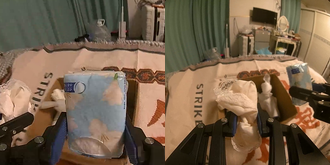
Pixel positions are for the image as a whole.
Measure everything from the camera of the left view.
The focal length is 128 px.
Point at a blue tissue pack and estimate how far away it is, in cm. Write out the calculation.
Location: (95, 111)
Opposite edges: (66, 114), (125, 114)
Apparent size = 125 − 66 = 59 px
True size ≈ 5.0 cm
Depth = focal length × true size ÷ apparent size = 128 × 5.0 ÷ 59 = 10.8 cm
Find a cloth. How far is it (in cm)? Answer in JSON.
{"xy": [14, 99], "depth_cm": 15.3}
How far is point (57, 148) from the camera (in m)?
0.08
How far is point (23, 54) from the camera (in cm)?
63.3
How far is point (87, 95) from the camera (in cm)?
10.3
